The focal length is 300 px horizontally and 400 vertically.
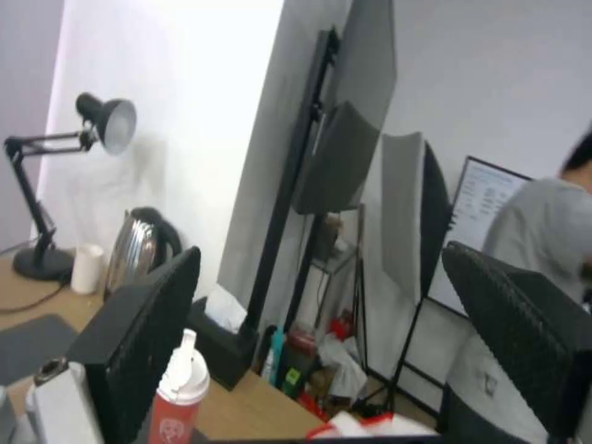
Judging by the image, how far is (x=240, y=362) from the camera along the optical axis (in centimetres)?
80.3

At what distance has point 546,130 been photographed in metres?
2.412

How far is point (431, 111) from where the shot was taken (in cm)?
271.6

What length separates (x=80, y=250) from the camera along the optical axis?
0.893 meters

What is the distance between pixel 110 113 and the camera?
2.709 ft

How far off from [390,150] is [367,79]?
33.71 inches

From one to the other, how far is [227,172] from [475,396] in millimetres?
988

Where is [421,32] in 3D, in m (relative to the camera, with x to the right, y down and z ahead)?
(1.143, -1.319, 2.742)

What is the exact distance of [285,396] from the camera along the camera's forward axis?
0.871 meters

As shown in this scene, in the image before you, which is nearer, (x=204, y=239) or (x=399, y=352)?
(x=204, y=239)

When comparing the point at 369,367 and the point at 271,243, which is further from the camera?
the point at 369,367

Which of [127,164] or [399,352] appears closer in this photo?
[127,164]

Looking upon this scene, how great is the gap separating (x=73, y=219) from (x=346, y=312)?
7.764ft

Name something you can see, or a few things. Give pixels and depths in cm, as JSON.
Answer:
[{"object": "red drink cup", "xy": [179, 395], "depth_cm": 47.2}]

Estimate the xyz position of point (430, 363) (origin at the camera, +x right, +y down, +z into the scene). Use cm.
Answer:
(118.3, 93.5, 264.8)

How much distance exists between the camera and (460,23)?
2.627m

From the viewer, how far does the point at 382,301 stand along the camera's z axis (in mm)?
2856

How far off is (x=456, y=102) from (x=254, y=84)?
2.382 metres
